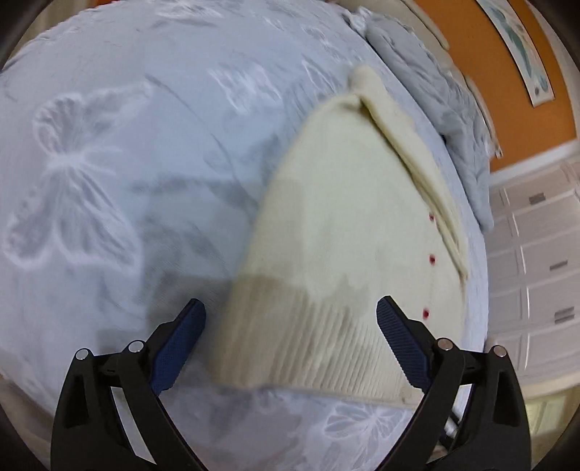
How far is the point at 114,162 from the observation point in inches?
3.76

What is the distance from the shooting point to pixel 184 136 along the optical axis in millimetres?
126

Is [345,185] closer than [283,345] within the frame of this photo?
No

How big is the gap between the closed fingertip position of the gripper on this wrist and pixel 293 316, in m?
0.016

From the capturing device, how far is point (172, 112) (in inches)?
4.82

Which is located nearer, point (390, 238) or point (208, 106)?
point (208, 106)

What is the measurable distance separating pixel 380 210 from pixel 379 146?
4.20 inches

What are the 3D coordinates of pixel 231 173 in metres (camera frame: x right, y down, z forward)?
(-0.039, -0.041, 0.140)

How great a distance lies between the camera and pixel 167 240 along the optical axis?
0.356 feet

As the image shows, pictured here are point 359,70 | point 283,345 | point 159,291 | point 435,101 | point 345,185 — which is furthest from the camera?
point 435,101

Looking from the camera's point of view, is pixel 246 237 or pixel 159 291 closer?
pixel 159 291

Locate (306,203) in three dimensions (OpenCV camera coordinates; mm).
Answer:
(11, -23, 158)

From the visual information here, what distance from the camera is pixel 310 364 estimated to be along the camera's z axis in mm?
130

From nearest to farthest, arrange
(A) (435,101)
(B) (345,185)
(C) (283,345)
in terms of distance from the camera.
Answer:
(C) (283,345) < (B) (345,185) < (A) (435,101)

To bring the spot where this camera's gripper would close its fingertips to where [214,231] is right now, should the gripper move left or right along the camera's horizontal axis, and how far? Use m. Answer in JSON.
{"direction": "left", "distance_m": 0.044}

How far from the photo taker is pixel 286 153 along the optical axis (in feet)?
0.539

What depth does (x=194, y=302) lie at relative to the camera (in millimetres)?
99

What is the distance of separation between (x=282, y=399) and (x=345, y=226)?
0.142 m

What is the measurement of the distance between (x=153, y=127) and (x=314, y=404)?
0.745 ft

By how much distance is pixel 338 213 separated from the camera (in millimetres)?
178

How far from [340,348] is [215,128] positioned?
0.186 m

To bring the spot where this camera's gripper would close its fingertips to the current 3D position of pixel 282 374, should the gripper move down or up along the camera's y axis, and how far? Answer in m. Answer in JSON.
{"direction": "down", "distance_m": 0.051}

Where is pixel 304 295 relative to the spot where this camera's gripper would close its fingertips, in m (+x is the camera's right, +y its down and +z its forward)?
(0.009, 0.004, 0.009)

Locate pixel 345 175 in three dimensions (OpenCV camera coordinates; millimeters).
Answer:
(52, -56, 198)

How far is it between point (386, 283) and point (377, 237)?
47mm

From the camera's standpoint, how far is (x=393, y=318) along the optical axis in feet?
0.303

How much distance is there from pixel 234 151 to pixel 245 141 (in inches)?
0.56
